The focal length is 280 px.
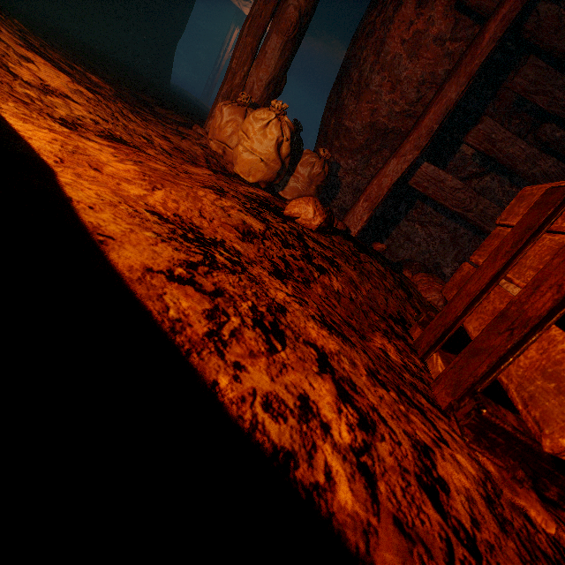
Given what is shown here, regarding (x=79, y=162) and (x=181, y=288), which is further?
(x=79, y=162)

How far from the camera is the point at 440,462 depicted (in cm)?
55

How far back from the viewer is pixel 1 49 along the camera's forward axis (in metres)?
1.63

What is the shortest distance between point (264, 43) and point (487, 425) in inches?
141

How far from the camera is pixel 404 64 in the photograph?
291 centimetres

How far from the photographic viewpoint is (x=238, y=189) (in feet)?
6.68

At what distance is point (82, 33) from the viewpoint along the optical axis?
18.6 ft

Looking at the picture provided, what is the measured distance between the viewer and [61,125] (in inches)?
55.7

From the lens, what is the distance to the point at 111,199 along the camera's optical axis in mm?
918

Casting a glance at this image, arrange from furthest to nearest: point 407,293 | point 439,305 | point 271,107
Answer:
point 271,107
point 439,305
point 407,293

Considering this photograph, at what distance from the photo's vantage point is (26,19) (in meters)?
3.81

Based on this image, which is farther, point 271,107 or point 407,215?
point 407,215

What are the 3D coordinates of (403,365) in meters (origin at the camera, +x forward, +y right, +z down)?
(1.02, 0.44, 0.30)

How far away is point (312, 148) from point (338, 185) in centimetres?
2681

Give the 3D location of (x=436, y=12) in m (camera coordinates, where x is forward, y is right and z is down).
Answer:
(2.65, 1.44, -2.53)

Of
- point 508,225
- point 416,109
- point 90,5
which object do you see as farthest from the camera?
point 90,5

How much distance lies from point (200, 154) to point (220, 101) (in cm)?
90

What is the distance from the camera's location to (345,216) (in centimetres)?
287

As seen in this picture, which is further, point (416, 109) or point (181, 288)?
point (416, 109)

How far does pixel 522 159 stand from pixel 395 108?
1362 millimetres

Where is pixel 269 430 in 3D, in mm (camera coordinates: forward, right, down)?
(385, -17, 202)

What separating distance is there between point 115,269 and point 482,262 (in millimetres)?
1325

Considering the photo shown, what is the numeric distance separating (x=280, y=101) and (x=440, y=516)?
293 cm
